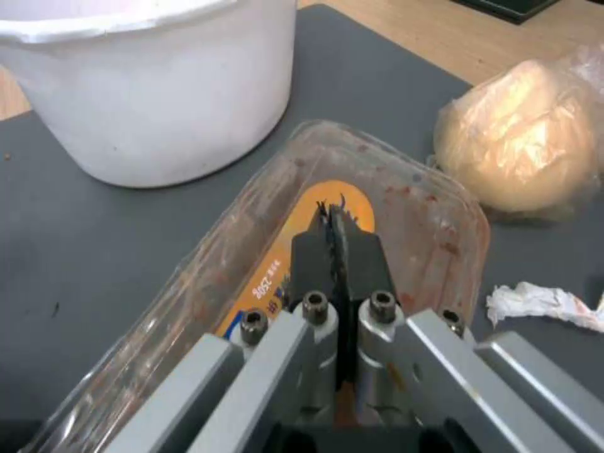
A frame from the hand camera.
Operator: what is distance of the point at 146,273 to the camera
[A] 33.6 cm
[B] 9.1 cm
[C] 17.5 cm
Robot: C
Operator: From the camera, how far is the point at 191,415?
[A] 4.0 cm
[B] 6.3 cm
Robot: B
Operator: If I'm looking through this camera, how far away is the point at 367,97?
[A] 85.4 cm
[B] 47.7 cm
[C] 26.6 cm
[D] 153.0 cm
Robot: C
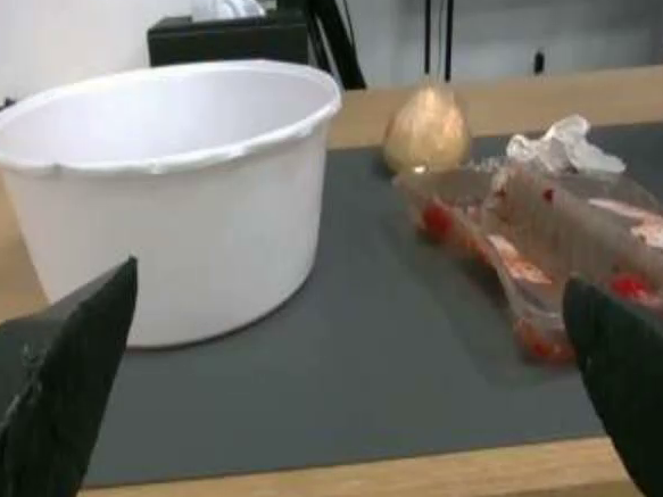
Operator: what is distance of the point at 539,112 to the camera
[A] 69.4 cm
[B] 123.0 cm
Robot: A
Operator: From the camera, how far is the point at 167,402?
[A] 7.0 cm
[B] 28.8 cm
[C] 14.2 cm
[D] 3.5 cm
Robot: B
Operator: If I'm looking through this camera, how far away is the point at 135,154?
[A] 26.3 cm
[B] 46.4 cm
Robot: B
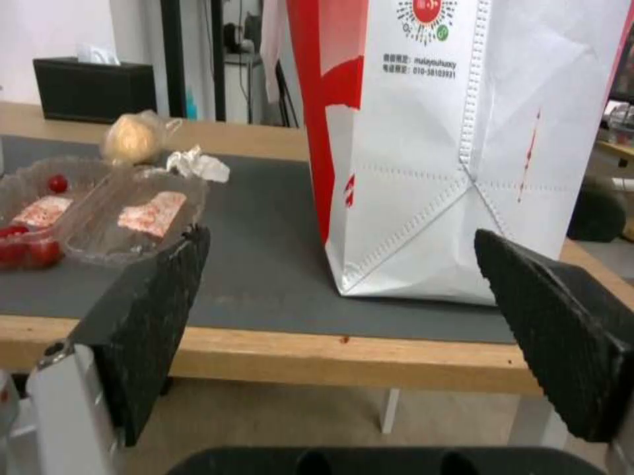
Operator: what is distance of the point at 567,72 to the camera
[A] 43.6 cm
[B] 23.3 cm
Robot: B
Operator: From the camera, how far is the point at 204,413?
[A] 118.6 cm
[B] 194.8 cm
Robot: A
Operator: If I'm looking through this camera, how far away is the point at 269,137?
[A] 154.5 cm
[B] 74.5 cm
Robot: B
